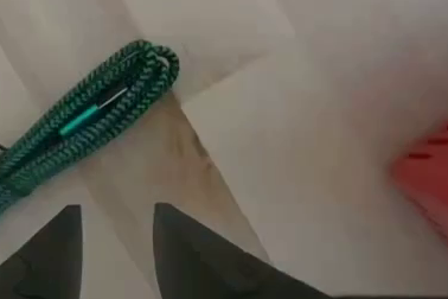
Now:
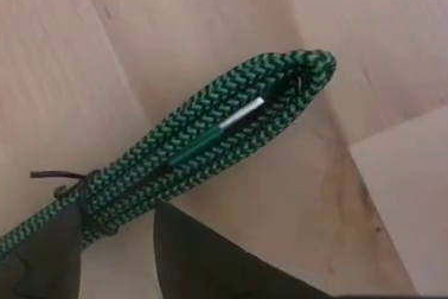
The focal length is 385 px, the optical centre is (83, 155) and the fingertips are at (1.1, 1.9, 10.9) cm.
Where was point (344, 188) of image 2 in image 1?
[181, 137]
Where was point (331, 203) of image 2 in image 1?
[173, 149]
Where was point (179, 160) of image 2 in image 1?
[68, 132]
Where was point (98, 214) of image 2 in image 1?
[16, 179]
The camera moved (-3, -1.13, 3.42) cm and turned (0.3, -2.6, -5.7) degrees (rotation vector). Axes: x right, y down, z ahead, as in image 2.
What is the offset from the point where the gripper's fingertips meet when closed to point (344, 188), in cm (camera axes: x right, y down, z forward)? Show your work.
Same point in image 1: (181, 137)
Lens distortion: small
Without the rotation = (181, 137) rotated by (-0.3, 2.6, 5.7) degrees = (201, 150)
Disparity in x = 201 − 344 = -143 px
Pixels from centre = 201 − 83 = 118 px
Depth = (focal length × move right − pixels from centre × move ahead) ÷ disparity = (385 × (-3) − 118 × 3.42) ÷ (-143) = (-1155 − 403.56) ÷ (-143) = -1558.56 ÷ (-143) = 10.9 cm
Right of the camera = (x − centre x) × depth ÷ focal length = (344 − 83) × 10.9 ÷ 385 = 7.4 cm
Down from the camera = (y − centre y) × depth ÷ focal length = (188 − 155) × 10.9 ÷ 385 = 0.9 cm
Offset = (right, down, depth) − fingertips = (7.4, 0.9, 10.9) − (1.1, 1.9, 10.9) = (6.3, -1.0, 0.0) cm
Between the fingers? no
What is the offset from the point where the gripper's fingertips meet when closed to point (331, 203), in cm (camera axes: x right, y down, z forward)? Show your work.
Same point in image 1: (173, 149)
Lens distortion: small
Without the rotation = (173, 149) rotated by (-0.3, 2.6, 5.7) degrees = (192, 161)
Disparity in x = 192 − 331 = -139 px
Pixels from centre = 192 − 83 = 109 px
Depth = (focal length × move right − pixels from centre × move ahead) ÷ disparity = (385 × (-3) − 109 × 3.42) ÷ (-139) = (-1155 − 372.78) ÷ (-139) = -1527.78 ÷ (-139) = 11.0 cm
Right of the camera = (x − centre x) × depth ÷ focal length = (331 − 83) × 11.0 ÷ 385 = 7.1 cm
Down from the camera = (y − centre y) × depth ÷ focal length = (203 − 155) × 11.0 ÷ 385 = 1.4 cm
Offset = (right, down, depth) − fingertips = (7.1, 1.4, 11.0) − (1.1, 1.9, 10.9) = (6.0, -0.5, 0.1) cm
Between the fingers? no
